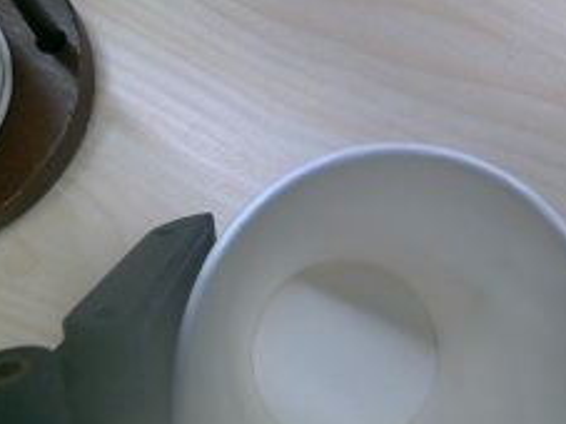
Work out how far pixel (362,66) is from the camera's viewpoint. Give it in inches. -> 7.1
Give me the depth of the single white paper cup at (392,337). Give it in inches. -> 6.2
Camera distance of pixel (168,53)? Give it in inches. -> 7.1
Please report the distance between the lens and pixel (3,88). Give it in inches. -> 6.4
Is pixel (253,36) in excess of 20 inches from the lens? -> no
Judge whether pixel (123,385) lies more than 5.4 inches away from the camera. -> no
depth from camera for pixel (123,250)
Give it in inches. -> 6.5
